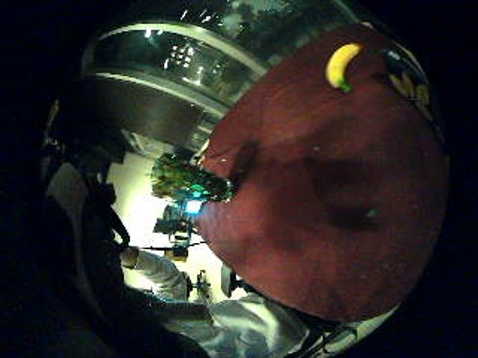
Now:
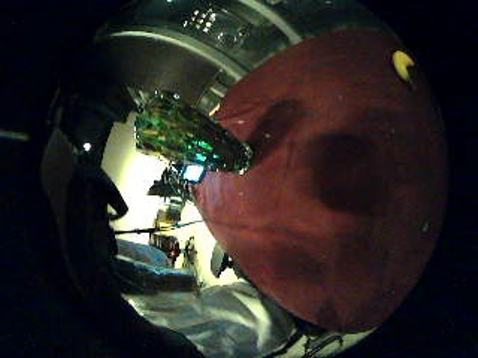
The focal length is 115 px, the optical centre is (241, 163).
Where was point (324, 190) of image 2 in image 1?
[277, 203]
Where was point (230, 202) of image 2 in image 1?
[224, 224]
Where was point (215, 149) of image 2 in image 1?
[206, 188]
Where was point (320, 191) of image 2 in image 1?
[275, 204]
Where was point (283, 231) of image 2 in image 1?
[258, 237]
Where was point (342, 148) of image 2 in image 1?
[285, 172]
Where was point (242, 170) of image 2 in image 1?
[228, 199]
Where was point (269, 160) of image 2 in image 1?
[245, 188]
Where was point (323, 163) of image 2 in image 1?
[275, 185]
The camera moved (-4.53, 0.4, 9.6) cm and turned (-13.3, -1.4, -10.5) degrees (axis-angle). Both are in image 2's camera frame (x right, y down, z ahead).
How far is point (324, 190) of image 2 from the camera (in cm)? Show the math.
Match in image 1: (277, 203)
Lens distortion: too large to triangulate
Depth by eye ~ 13.1 cm
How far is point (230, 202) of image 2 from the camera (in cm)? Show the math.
Match in image 1: (224, 224)
Lens distortion: too large to triangulate
Depth by eye ~ 28.5 cm
